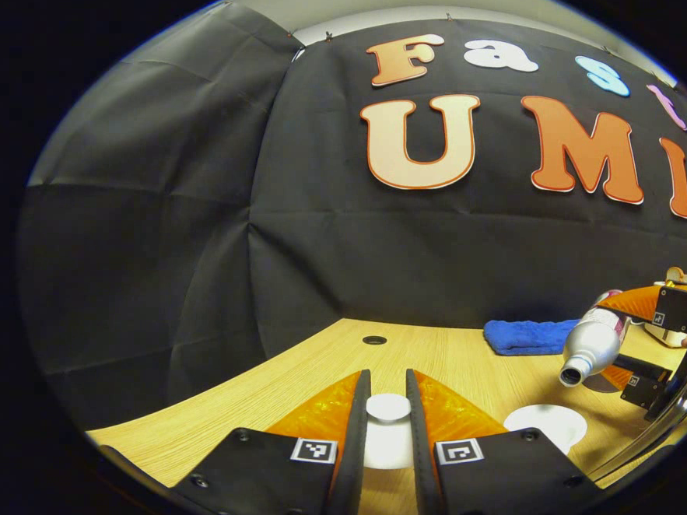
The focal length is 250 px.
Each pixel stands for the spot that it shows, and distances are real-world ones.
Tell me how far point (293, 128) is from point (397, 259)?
1.792 feet

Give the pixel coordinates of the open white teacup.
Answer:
(546, 422)

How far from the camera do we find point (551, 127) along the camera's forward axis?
0.380 metres

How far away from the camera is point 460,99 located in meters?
0.487

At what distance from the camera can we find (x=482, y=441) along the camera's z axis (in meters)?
0.051

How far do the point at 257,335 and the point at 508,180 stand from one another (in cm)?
84.9

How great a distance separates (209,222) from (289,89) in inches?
22.54

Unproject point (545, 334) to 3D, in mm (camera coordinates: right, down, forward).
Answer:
(438, 192, 391)

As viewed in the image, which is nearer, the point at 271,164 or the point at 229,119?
the point at 229,119

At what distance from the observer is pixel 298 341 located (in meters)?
0.712

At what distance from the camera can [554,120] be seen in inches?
14.57

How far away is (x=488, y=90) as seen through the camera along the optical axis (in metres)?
0.450

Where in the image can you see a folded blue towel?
(527, 335)

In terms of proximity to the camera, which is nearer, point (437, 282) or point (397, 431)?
point (397, 431)

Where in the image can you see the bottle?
(589, 343)

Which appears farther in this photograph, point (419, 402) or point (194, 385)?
point (194, 385)

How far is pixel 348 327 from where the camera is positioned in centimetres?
64.2

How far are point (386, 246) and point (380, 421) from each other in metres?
0.566

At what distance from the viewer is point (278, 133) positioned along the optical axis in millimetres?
664

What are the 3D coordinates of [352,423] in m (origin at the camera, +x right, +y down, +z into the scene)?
(0.000, 0.076, 0.081)

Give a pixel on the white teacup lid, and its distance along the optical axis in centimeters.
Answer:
[387, 408], 9.3 centimeters
